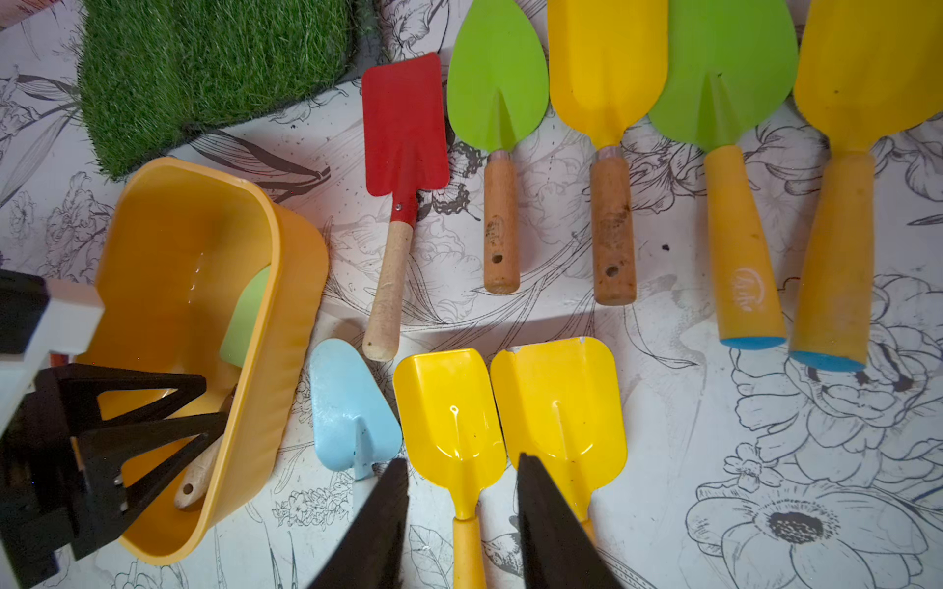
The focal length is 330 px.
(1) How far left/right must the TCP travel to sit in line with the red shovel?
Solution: 4.5 centimeters to the left
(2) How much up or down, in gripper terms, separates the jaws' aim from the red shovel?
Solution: 8.5 centimeters up
